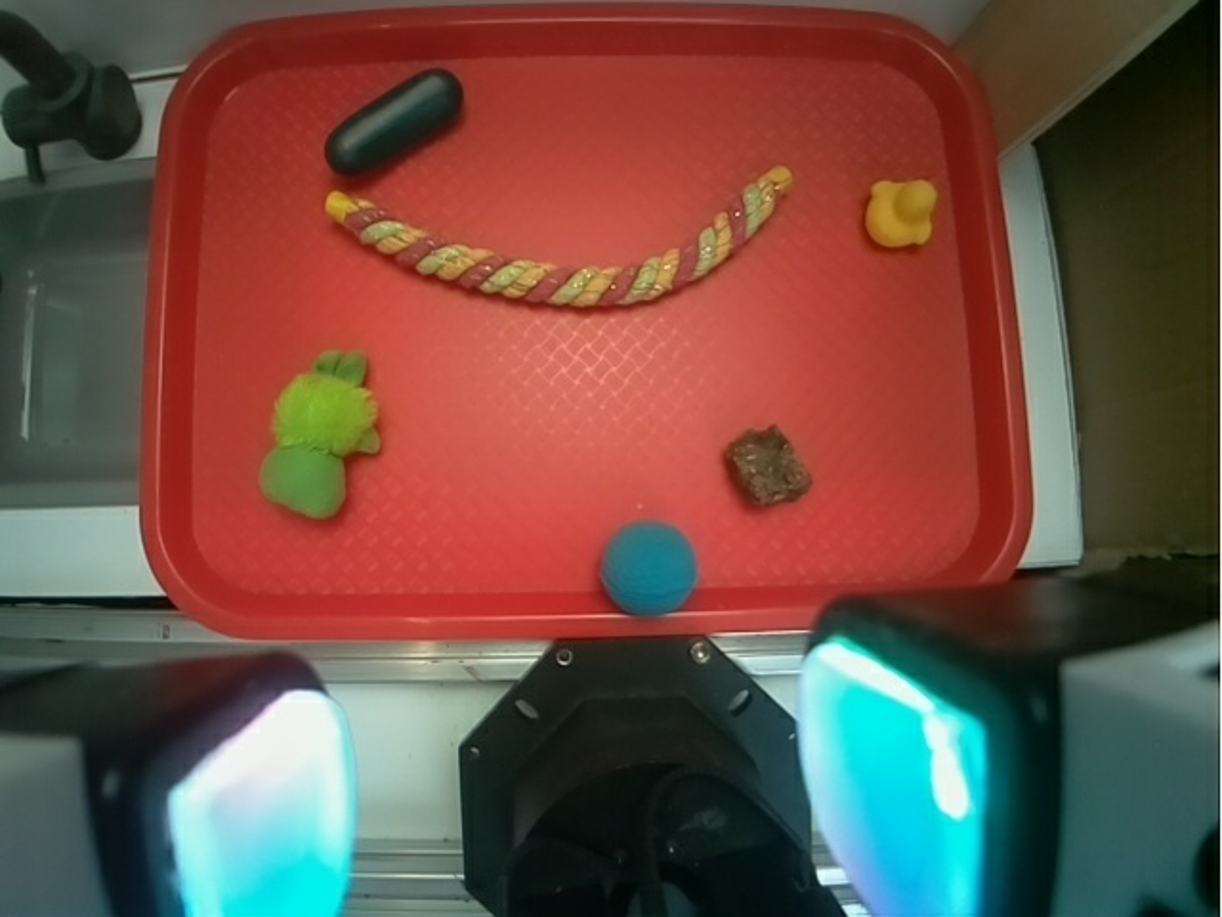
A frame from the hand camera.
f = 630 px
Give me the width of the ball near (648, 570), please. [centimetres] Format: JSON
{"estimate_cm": 4.1}

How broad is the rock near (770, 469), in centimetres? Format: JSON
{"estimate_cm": 3.2}

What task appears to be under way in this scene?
Picking up objects from a tray

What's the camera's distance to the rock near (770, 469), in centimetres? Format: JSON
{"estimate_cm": 28.5}

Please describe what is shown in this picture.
A robotic gripper is positioned near a red tray holding a twisted multicoloured rope-like item, a dark capsule-shaped object, a yellow rubber duck, a green plush toy, a blue ball and a rough brown lump.

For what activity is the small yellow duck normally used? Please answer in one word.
Bathing

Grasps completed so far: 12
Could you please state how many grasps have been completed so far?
So far, 12 grasps have been completed.

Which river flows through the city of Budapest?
The Danube

